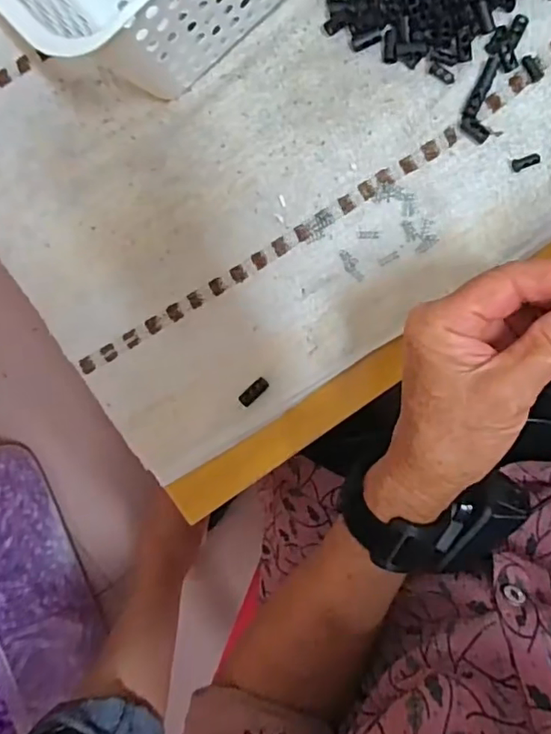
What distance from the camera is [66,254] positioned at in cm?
40.6

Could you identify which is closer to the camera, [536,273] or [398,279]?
[536,273]

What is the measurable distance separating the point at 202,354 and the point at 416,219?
0.549ft

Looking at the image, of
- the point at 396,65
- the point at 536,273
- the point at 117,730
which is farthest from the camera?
the point at 117,730

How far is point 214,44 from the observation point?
1.112 ft

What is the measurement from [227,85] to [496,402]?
26.8 cm

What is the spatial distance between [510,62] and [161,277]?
10.38 inches

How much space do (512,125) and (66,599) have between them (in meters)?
0.889

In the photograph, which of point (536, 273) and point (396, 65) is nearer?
point (536, 273)

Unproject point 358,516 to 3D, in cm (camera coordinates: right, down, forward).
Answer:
(4.6, 7.5, 30.0)

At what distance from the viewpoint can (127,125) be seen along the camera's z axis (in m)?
0.385

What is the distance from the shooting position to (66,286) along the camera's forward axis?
1.341 ft

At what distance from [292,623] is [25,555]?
0.651m

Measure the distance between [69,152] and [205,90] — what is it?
0.338ft

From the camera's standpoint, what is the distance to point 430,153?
343 mm

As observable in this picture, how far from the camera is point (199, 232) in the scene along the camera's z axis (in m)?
0.387

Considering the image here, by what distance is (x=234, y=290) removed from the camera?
0.384 metres

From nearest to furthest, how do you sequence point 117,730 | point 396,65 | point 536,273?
point 536,273 → point 396,65 → point 117,730

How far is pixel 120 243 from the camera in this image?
39.9 centimetres

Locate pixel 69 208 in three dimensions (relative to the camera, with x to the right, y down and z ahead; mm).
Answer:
(-136, -112, 403)

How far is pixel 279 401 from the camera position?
1.271 ft

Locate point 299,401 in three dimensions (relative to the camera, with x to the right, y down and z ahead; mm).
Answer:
(20, 19, 386)
